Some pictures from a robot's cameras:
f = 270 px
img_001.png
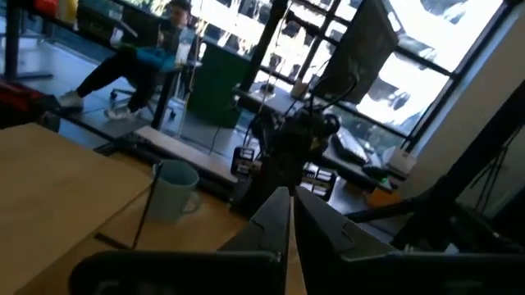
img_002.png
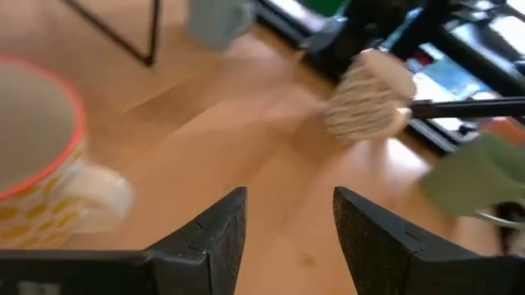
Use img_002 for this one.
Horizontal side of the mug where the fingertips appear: left
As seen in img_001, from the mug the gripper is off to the right.
